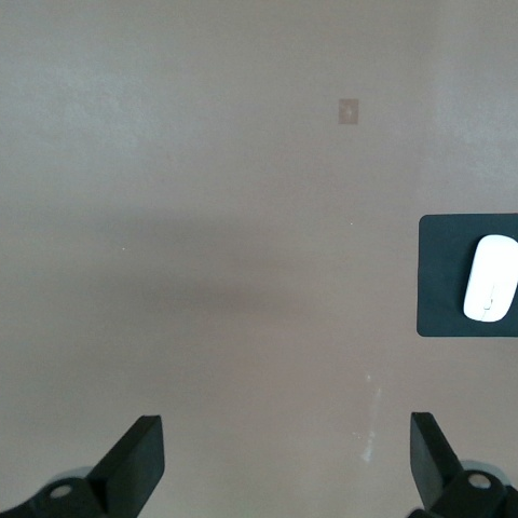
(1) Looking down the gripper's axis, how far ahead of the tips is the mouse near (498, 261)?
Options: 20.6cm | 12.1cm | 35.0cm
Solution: 35.0cm
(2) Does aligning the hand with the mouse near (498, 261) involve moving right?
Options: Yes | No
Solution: Yes
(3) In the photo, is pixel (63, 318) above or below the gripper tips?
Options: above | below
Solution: above
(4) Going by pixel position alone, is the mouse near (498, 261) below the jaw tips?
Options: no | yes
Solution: no
